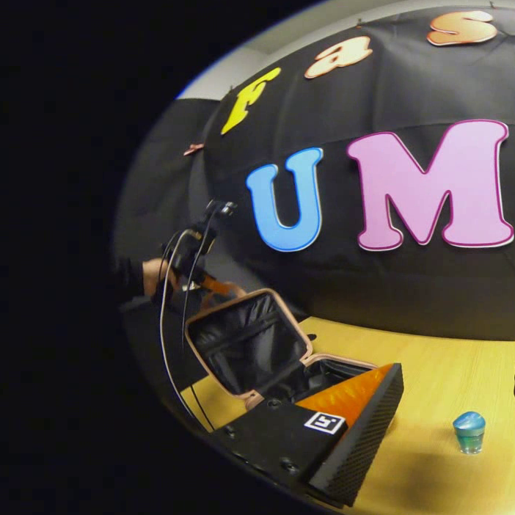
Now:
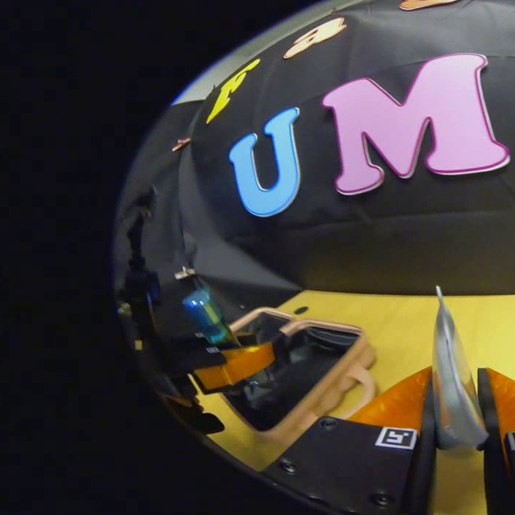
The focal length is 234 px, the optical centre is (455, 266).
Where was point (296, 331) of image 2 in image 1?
[313, 362]
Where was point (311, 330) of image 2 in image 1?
[327, 362]
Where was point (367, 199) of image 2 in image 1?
[386, 256]
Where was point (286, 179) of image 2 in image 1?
[307, 221]
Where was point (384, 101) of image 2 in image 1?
[408, 165]
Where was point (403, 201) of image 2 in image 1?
[417, 262]
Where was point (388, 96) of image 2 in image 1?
[412, 160]
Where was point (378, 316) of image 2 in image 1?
[386, 352]
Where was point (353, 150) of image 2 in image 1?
[376, 210]
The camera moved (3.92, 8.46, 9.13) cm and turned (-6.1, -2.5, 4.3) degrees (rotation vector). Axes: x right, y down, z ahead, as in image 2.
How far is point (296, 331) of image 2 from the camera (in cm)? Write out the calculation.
In image 1: (313, 362)
Lens distortion: too large to triangulate
Depth by eye: about 42.0 cm
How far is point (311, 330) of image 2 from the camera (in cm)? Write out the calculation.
In image 1: (327, 362)
Lens distortion: too large to triangulate
Depth by eye: about 42.2 cm
